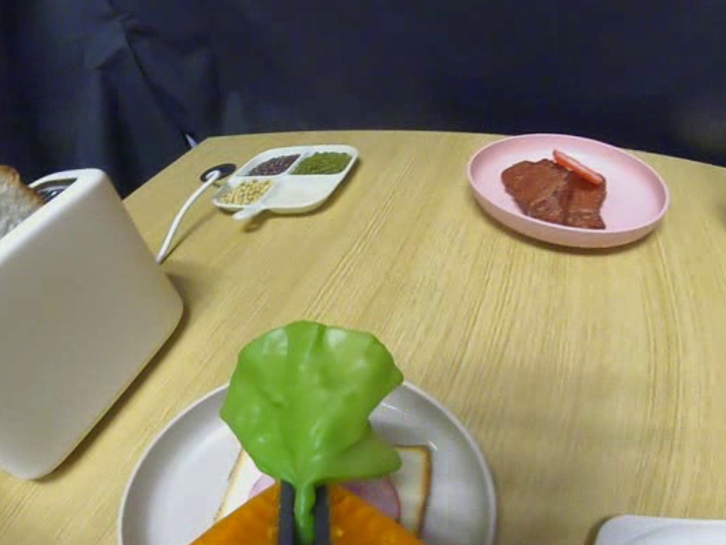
**Question:** Camera distance of point column 17, row 512 in inches? Roughly is fine.
**Answer:** The camera is separated from point column 17, row 512 by 8 in.

**Question:** Can you see a round white plate?
**Answer:** yep

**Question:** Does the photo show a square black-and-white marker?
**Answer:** nope

**Question:** Check whether the camera can see a cream toaster.
**Answer:** yep

